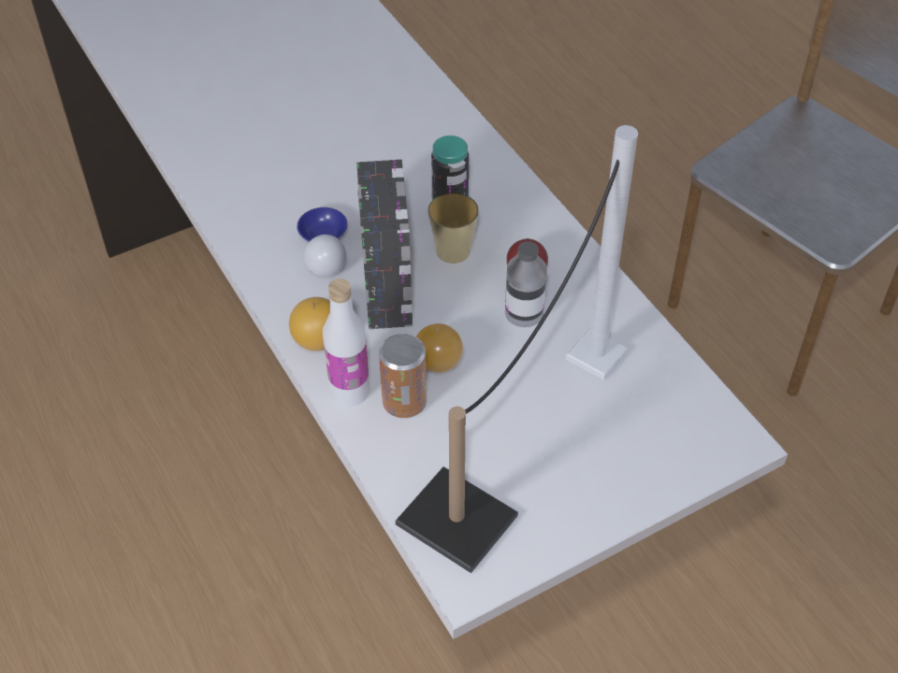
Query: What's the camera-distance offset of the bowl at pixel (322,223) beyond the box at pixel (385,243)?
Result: ~0.29 metres
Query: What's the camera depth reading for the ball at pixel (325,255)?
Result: ~2.02 metres
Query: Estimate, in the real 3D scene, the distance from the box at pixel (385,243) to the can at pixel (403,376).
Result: ~0.20 metres
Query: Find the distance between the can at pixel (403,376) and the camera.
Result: ~1.80 metres
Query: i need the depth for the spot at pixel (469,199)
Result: ~2.05 metres
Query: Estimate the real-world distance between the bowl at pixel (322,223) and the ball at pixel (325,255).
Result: ~0.14 metres
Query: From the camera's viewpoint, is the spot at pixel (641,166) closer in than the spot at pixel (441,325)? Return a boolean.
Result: False
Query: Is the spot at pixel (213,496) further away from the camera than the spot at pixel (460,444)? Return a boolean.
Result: True
